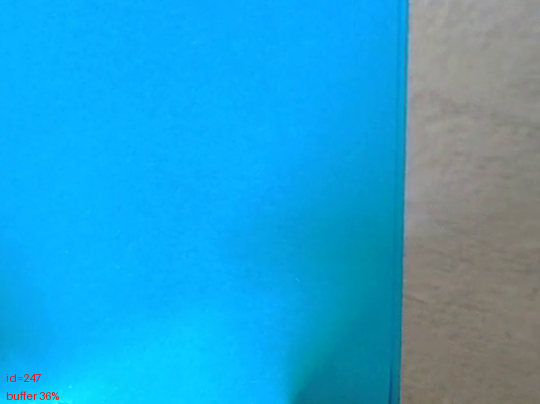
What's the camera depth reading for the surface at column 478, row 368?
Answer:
2.4 inches.
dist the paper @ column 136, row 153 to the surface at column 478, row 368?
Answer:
2.0 inches.
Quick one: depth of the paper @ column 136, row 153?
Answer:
3.1 inches.
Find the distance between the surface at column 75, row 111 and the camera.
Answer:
3.2 inches.
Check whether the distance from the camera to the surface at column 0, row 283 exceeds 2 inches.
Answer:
Yep.
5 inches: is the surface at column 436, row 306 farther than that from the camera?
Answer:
Nope.
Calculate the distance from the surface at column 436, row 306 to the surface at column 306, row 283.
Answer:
0.7 inches.
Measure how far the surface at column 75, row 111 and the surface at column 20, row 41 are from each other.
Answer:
0.4 inches.
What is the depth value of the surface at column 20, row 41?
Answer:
3.1 inches.
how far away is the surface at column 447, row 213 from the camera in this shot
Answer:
2.2 inches.
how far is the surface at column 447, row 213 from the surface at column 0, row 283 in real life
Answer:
3.2 inches.
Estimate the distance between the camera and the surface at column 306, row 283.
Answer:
2.9 inches.
